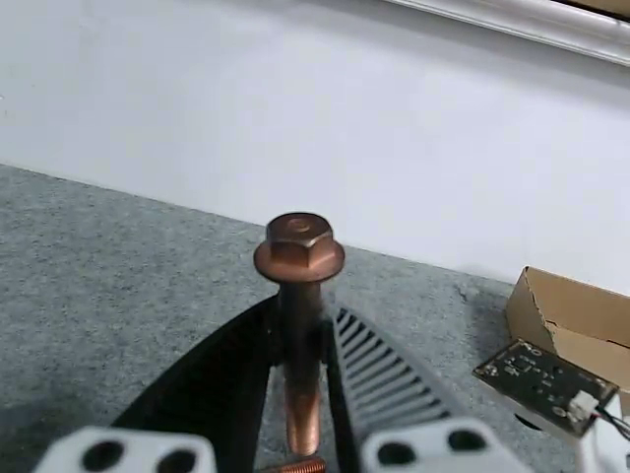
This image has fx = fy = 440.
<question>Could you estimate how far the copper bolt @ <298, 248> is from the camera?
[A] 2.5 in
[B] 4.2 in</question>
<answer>B</answer>
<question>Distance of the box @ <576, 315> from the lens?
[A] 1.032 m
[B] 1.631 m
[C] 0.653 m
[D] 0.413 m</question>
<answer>D</answer>
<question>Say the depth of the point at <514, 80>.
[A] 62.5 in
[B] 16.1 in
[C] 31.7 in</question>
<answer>B</answer>
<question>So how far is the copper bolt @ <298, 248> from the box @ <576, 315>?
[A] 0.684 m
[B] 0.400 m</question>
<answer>B</answer>
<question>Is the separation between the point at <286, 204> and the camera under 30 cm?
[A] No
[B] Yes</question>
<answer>A</answer>
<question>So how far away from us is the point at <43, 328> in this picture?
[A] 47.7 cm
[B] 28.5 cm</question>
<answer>B</answer>
